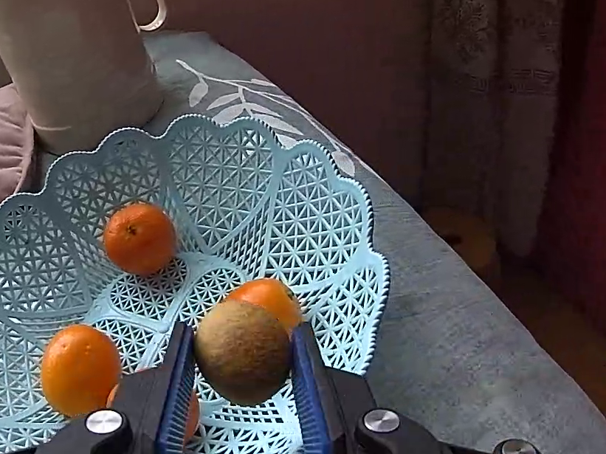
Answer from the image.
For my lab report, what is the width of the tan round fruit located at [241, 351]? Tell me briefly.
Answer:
Maybe 1.1 inches.
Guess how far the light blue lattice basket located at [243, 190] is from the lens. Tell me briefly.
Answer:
Close to 10.0 inches.
